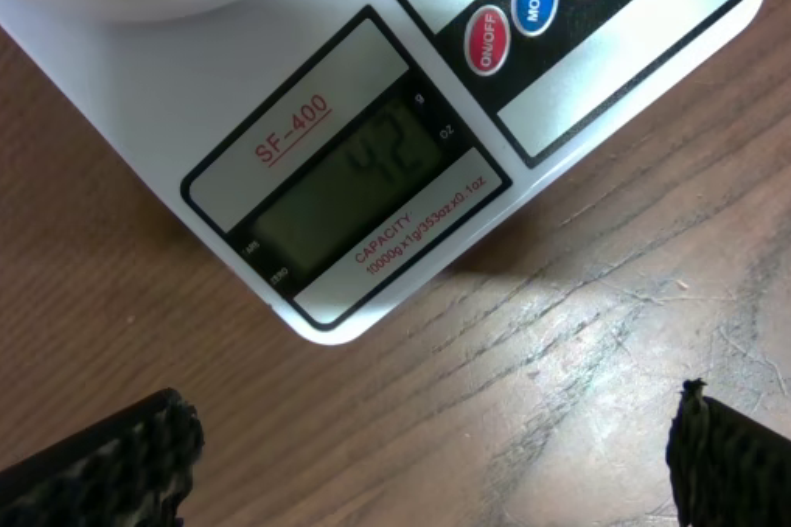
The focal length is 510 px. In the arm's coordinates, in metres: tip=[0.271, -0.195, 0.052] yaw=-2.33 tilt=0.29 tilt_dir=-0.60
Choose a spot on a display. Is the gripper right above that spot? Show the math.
Display: at (365, 176)
Going straight down, the gripper lands at: (444, 322)
Gap right in the picture ~ -0.019 m
Gap up in the picture ~ 0.045 m
Picture right, in the arm's axes = (cos(yaw), sin(yaw)) = (cos(-2.33), sin(-2.33)) = (-0.688, -0.725)
Picture up, in the arm's axes = (-sin(yaw), cos(yaw)) = (0.725, -0.688)
Move = gap right * picture right + gap up * picture up = -0.019 * (-0.688, -0.725) + 0.045 * (0.725, -0.688) = (0.046, -0.017) m
New position = tip + move = (0.271, -0.195) + (0.046, -0.017) = (0.317, -0.212) m
Length of the move = sqrt(0.046**2 + (-0.017)**2) = 0.049 m
Lined up (within 0.02 m)? 0.049 >= 0.02, so no
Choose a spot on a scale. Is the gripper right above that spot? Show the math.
Scale: at (345, 115)
Going straight down, the gripper lands at: (444, 322)
Gap right in the picture ~ -0.024 m
Gap up in the picture ~ 0.060 m
Picture right, in the arm's axes = (cos(yaw), sin(yaw)) = (cos(-2.33), sin(-2.33)) = (-0.688, -0.725)
Picture up, in the arm's axes = (-sin(yaw), cos(yaw)) = (0.725, -0.688)
Move = gap right * picture right + gap up * picture up = -0.024 * (-0.688, -0.725) + 0.060 * (0.725, -0.688) = (0.060, -0.024) m
New position = tip + move = (0.271, -0.195) + (0.060, -0.024) = (0.331, -0.219) m
Length of the move = sqrt(0.060**2 + (-0.024)**2) = 0.065 m
Lined up (within 0.02 m)? 0.065 >= 0.02, so no
